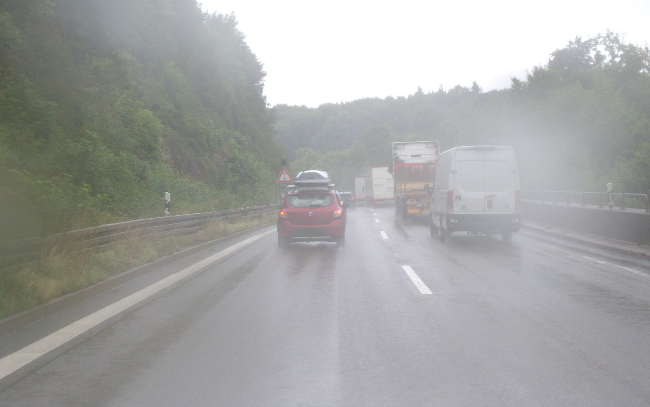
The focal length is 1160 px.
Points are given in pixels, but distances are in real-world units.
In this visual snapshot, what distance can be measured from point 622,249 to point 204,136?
5134 centimetres

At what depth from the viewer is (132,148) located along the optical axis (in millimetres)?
46080

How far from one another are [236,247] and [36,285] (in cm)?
1538

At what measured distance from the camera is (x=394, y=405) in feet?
26.7

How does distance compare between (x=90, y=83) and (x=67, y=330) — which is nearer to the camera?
(x=67, y=330)

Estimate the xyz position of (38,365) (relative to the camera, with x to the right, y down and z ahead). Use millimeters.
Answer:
(-2425, 1404, 9873)

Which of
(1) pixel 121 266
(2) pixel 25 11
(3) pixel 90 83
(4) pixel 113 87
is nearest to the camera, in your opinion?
(1) pixel 121 266

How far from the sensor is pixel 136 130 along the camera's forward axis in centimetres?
4871

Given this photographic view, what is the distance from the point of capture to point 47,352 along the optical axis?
10.9m

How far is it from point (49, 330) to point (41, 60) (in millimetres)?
23056

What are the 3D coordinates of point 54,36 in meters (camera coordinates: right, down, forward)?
(-9.86, -5.93, 42.62)

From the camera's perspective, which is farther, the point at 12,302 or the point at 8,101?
the point at 8,101

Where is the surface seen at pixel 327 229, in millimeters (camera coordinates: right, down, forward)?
(107, 716, 28131)

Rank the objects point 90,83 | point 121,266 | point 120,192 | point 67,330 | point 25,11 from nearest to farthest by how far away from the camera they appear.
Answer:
point 67,330, point 121,266, point 120,192, point 25,11, point 90,83

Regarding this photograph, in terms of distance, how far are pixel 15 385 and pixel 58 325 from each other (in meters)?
4.14

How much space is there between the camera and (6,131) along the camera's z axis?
25.1 m

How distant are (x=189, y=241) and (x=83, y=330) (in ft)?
56.2

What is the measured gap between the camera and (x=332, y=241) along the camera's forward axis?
2848 cm

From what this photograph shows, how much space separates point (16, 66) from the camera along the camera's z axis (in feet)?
111

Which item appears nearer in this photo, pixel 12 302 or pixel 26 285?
pixel 12 302

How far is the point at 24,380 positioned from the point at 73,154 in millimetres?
24758

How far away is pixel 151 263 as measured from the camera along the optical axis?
21354 mm

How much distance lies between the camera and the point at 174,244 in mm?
27103
